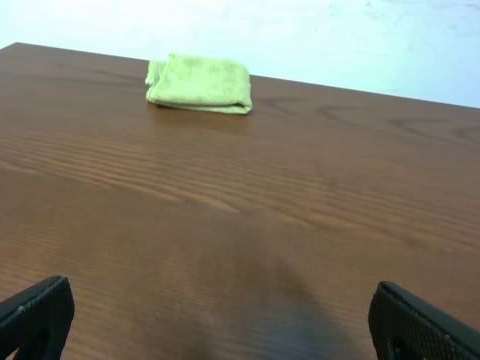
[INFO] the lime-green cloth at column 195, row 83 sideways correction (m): left by 0.035
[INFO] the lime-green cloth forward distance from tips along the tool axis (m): 0.413
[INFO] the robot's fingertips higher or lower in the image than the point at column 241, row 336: higher
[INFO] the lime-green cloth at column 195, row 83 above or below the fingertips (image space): above
